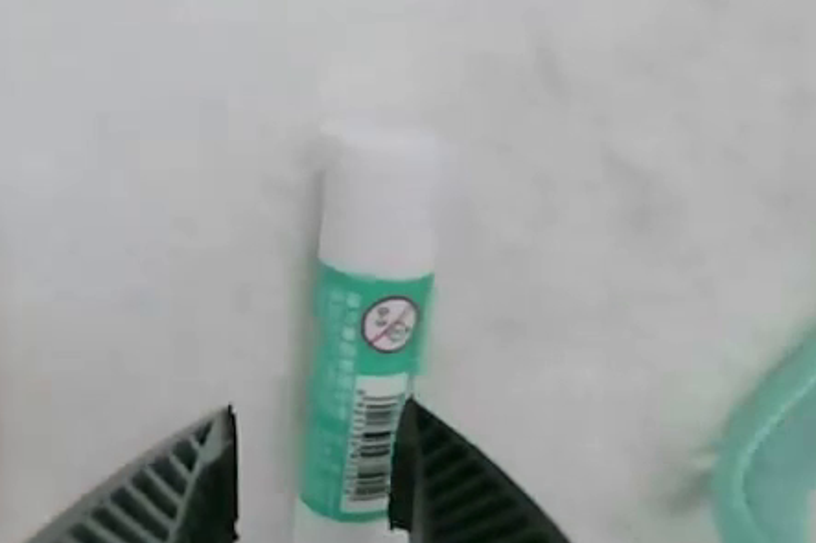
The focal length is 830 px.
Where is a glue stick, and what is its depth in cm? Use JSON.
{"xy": [371, 310], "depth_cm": 14.2}
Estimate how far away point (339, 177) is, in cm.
14.1
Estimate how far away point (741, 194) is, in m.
0.146
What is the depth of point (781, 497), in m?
0.167
